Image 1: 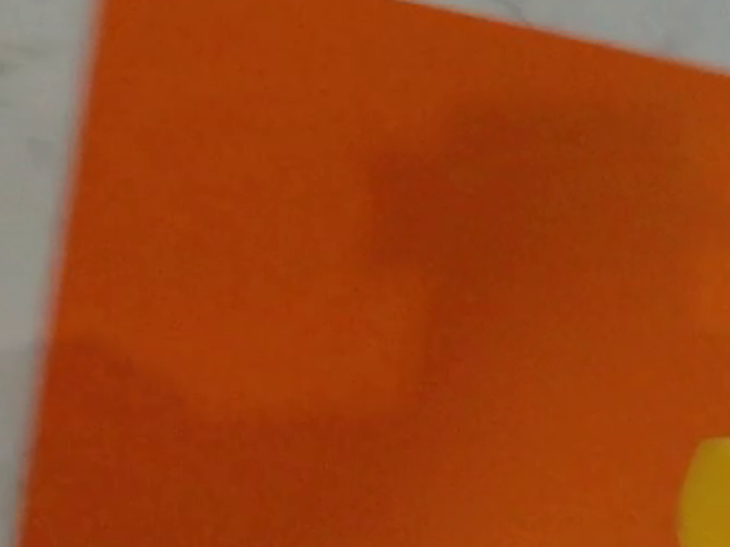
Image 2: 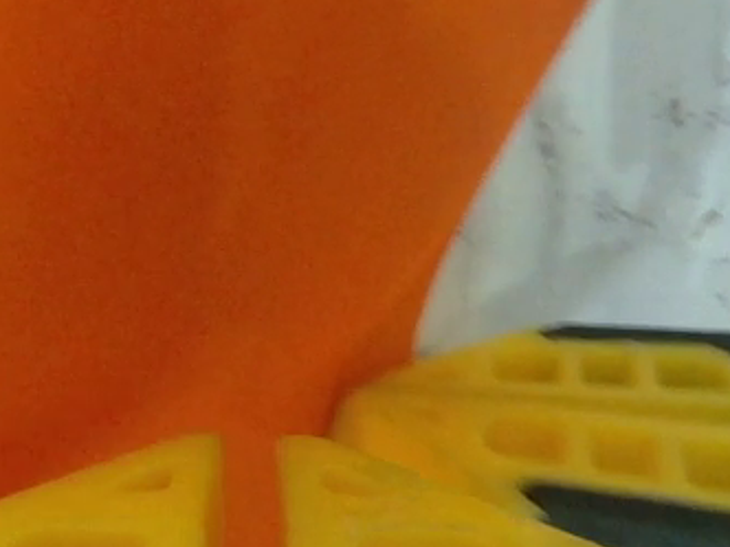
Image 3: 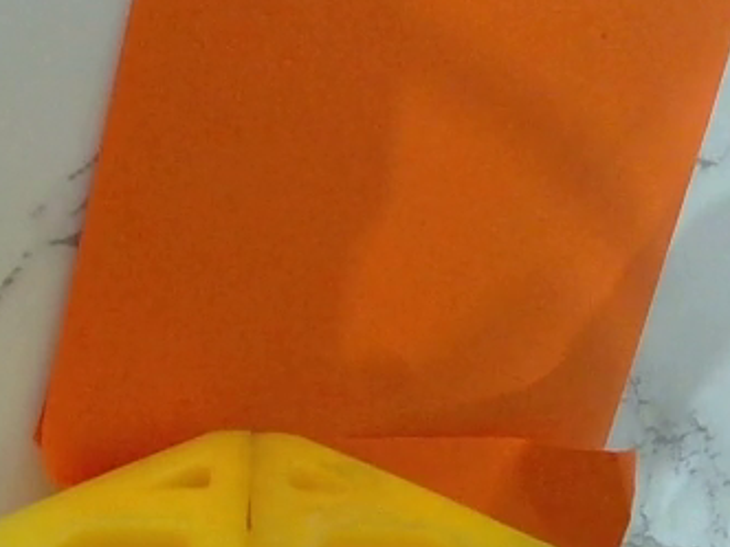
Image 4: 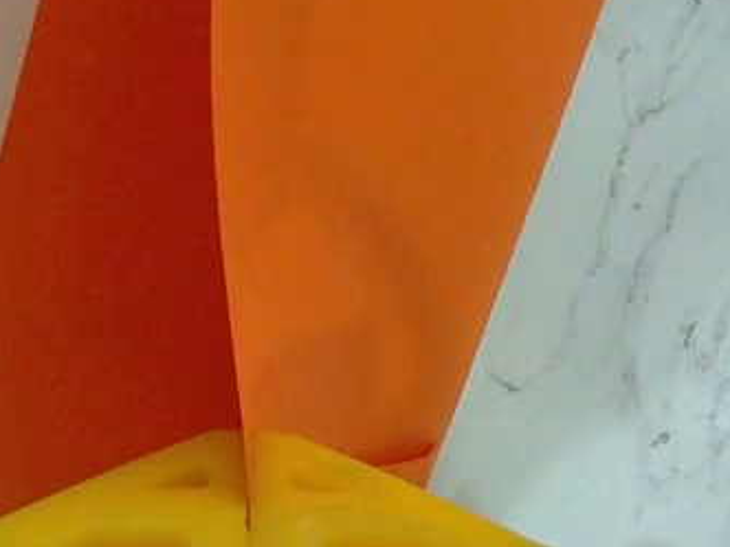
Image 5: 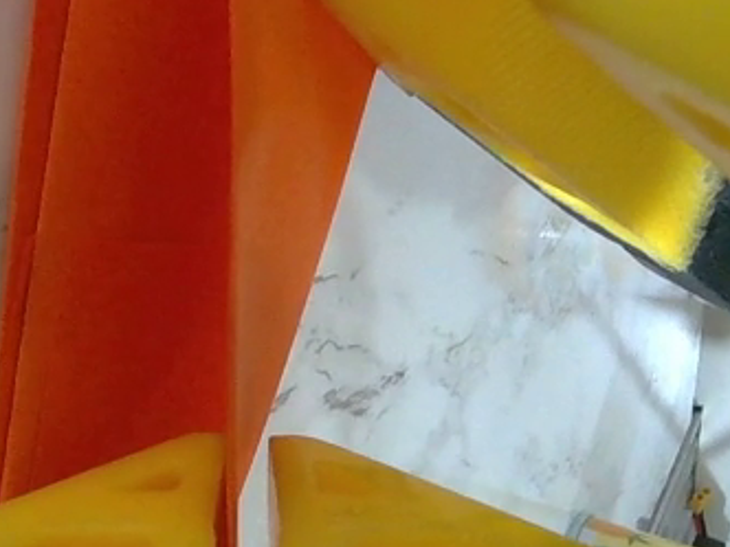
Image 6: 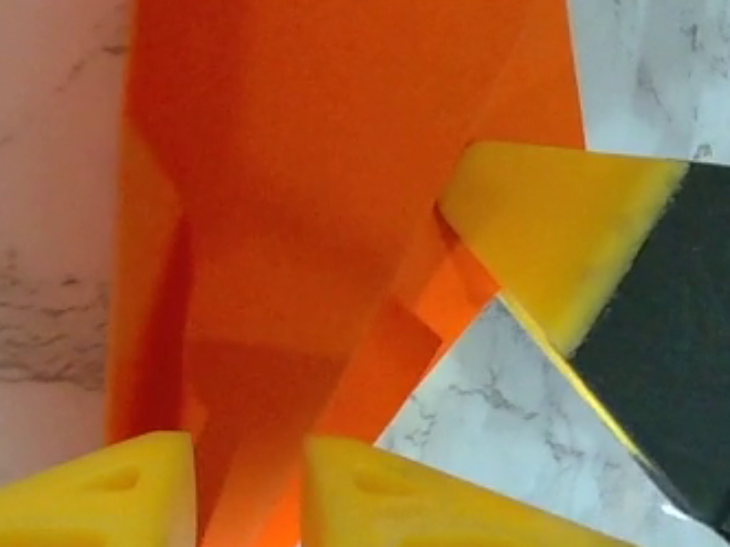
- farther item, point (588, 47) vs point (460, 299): Point (588, 47)
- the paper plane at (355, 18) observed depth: 0.122 m
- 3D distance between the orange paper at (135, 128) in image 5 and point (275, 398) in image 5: 0.050 m
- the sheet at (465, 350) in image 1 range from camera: 0.180 m
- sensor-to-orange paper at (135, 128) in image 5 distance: 0.082 m
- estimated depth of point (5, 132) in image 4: 0.081 m
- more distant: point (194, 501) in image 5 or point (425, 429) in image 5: Point (425, 429) in image 5
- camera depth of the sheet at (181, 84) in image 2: 0.096 m
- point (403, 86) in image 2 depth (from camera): 0.127 m
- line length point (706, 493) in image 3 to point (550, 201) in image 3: 0.100 m
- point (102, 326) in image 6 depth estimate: 0.126 m
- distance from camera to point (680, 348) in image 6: 0.139 m
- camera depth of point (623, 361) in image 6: 0.140 m
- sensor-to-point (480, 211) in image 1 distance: 0.180 m
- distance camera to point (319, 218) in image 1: 0.168 m
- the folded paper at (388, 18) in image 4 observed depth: 0.114 m
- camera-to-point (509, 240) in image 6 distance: 0.149 m
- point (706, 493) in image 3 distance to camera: 0.191 m
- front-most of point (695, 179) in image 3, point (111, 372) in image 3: Point (111, 372) in image 3
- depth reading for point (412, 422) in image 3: 0.112 m
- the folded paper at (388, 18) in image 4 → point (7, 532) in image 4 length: 0.079 m
